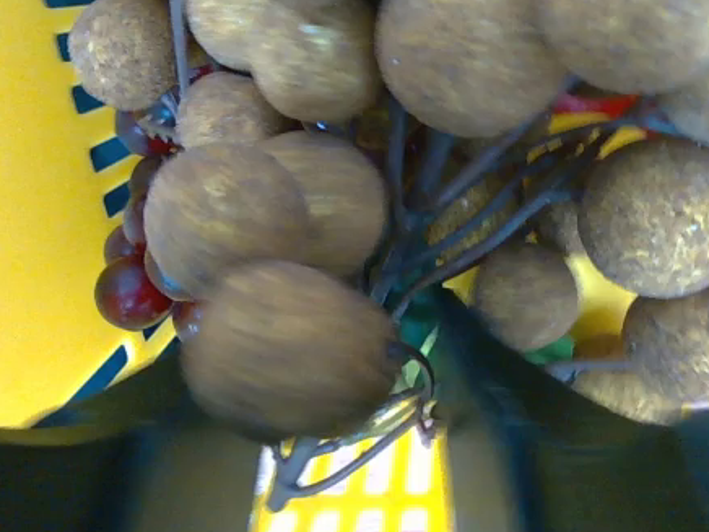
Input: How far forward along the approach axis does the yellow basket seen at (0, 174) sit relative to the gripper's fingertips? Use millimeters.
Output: 28 millimeters more.
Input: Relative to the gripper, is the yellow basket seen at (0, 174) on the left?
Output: yes
